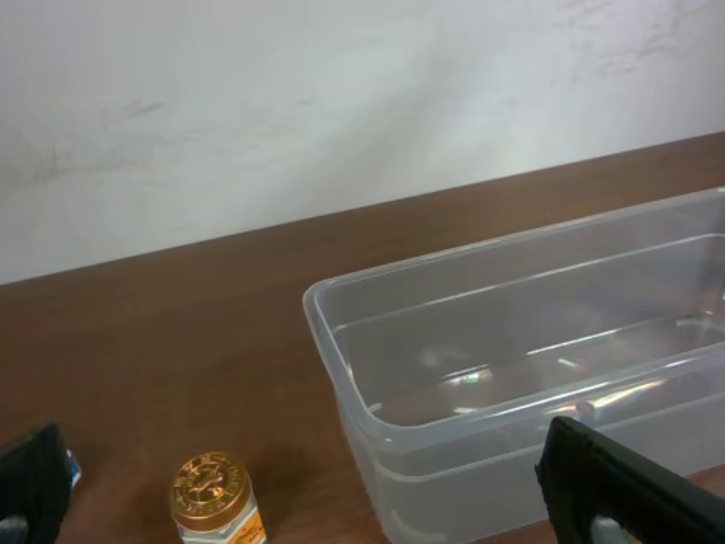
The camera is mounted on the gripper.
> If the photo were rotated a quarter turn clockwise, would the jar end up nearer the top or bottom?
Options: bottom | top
top
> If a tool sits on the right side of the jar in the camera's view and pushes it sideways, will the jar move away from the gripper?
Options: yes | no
yes
